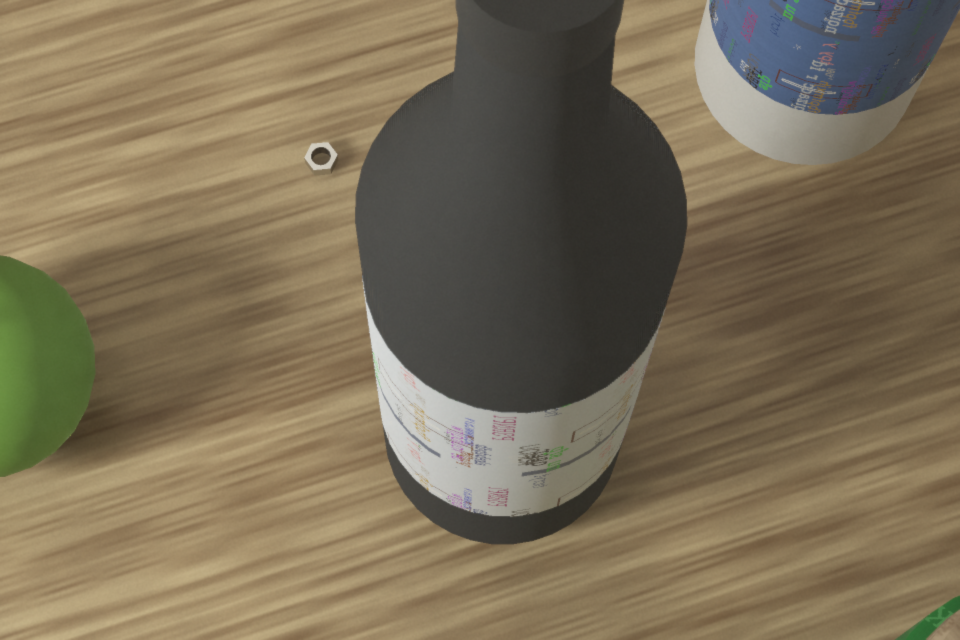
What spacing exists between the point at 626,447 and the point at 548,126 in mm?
266

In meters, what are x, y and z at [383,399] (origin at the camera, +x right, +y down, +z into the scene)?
(-0.027, 0.022, 0.521)

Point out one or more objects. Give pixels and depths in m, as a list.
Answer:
- bottle (516,269): 0.394 m

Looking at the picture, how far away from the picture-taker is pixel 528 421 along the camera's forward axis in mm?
458

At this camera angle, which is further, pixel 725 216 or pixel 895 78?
pixel 725 216

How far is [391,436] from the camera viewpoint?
548 millimetres

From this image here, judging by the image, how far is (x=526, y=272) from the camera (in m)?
0.395

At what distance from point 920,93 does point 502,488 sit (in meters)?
0.227

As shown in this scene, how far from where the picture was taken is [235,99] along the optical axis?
642 millimetres

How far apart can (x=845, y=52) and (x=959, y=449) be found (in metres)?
0.137

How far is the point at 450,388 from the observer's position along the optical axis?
1.457 feet

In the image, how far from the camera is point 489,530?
0.575 m

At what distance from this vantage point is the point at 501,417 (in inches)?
17.92

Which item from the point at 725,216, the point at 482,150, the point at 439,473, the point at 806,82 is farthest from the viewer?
the point at 725,216

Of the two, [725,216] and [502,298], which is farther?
[725,216]

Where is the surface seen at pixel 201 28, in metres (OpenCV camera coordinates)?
(-0.096, -0.101, 0.651)

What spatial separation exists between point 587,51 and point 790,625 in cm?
30.5

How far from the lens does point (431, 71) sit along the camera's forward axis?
646 millimetres
